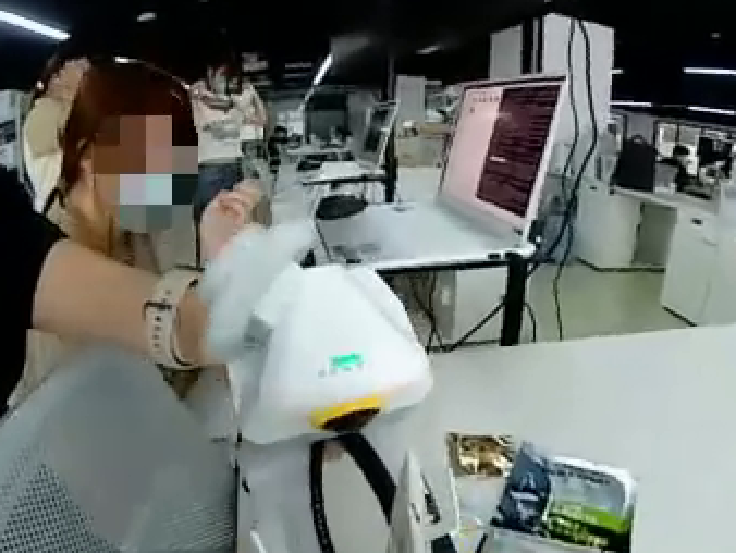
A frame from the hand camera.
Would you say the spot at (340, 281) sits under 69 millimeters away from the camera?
Nope.
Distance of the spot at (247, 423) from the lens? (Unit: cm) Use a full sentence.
The camera sees the spot at (247, 423) at a depth of 15.6 centimeters.
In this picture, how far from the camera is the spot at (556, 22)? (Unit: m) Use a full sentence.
Measured from the camera, the spot at (556, 22) is 3.475 meters away.
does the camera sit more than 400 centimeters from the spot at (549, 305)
Nope.
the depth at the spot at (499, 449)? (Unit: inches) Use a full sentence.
The camera is separated from the spot at (499, 449) by 15.4 inches.
